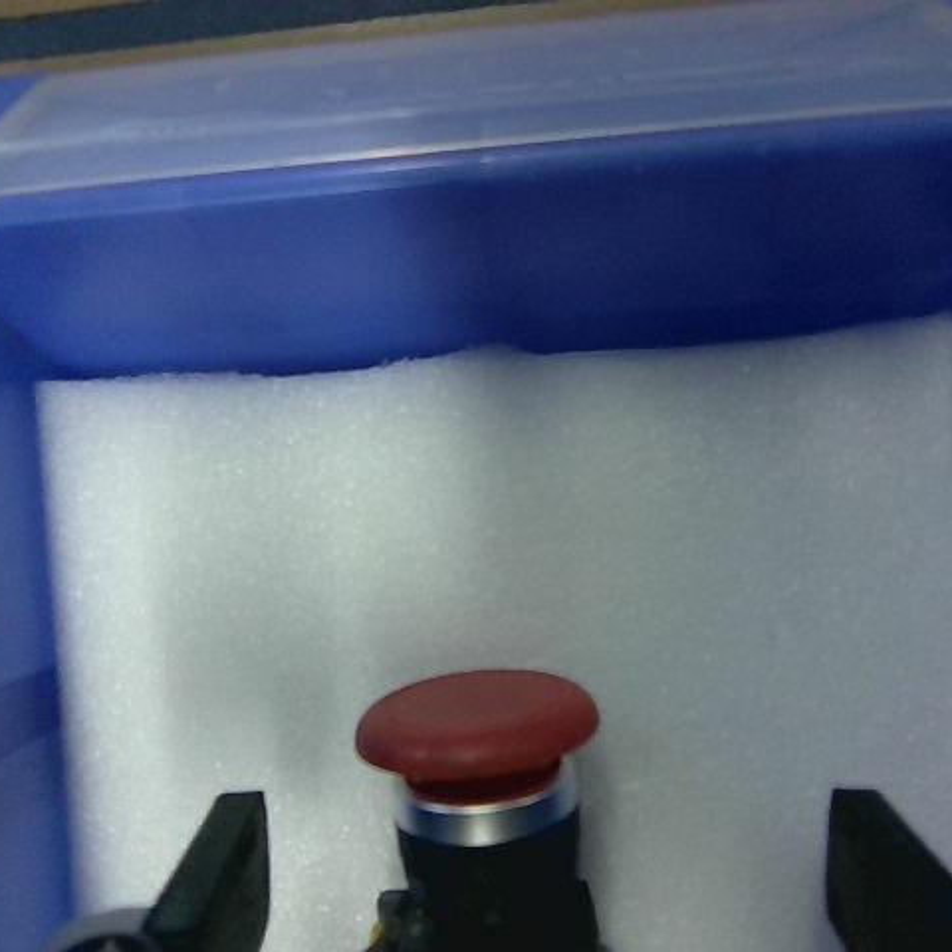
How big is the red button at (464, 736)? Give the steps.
Actual size ≈ 3.5 cm
Opposite edges: (357, 736), (590, 736)
Apparent size = 590 - 357 = 233 px
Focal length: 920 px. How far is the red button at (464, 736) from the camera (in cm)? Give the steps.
Depth = focal length × actual size / apparent size = 920 × 3.5 / 233 = 13.8 cm
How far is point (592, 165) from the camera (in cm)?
13.0
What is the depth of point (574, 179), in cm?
13.2
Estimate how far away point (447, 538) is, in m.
0.17
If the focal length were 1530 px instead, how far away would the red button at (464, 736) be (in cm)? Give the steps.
Depth = focal length × actual size / apparent size = 1530 × 3.5 / 233 = 23.0 cm
